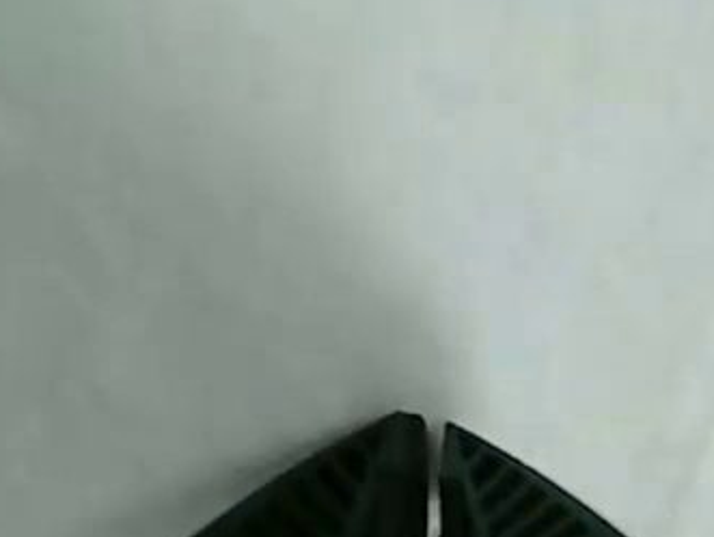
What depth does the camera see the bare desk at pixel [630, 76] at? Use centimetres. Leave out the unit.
11.5
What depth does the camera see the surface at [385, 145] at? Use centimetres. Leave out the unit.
11.6
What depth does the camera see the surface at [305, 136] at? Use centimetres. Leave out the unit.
11.5
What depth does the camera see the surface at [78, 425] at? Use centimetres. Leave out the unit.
11.9
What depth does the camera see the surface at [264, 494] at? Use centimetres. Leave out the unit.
10.8
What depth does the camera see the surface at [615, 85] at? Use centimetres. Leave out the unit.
11.5
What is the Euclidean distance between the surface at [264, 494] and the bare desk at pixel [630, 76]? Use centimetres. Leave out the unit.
6.5
